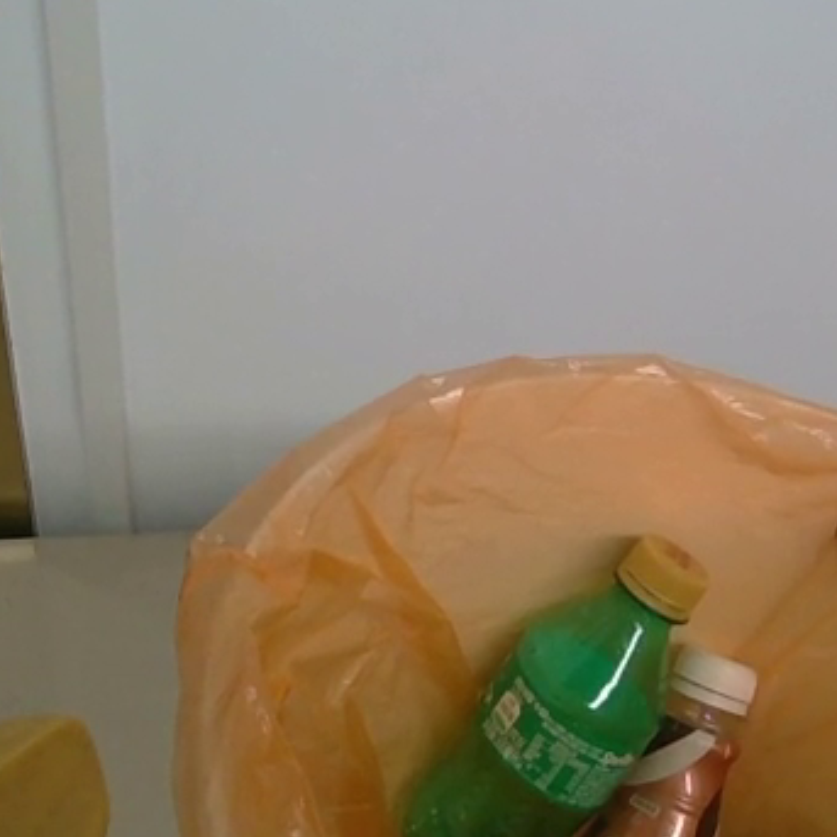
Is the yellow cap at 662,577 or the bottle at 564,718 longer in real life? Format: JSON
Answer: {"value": "bottle"}
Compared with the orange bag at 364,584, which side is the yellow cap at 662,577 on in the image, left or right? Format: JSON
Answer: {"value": "right"}
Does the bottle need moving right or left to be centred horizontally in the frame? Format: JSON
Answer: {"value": "left"}
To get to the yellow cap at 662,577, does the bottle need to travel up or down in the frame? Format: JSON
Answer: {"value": "up"}
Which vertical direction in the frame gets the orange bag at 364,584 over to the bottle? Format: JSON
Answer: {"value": "down"}
